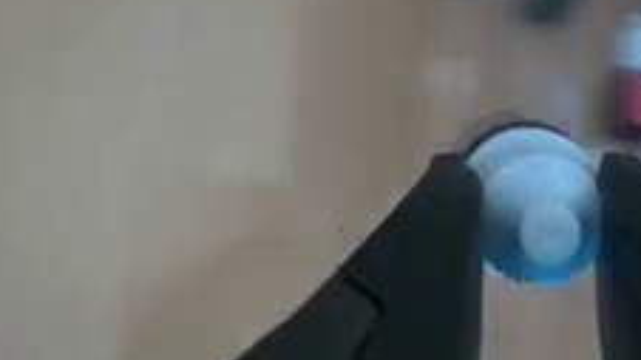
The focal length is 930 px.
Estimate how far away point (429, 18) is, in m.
0.33
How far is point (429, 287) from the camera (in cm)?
7.3
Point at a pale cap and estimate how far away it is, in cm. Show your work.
Pixel: (528, 222)
Opposite edges: (524, 127), (549, 283)
Size in pixels = √((549 - 524)² + (283 - 127)²) = 158 px
Real size ≈ 1.9 cm
Distance from the camera = focal length × real size / size in pixels = 930 × 1.9 / 158 = 11.2 cm
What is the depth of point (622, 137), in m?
0.35
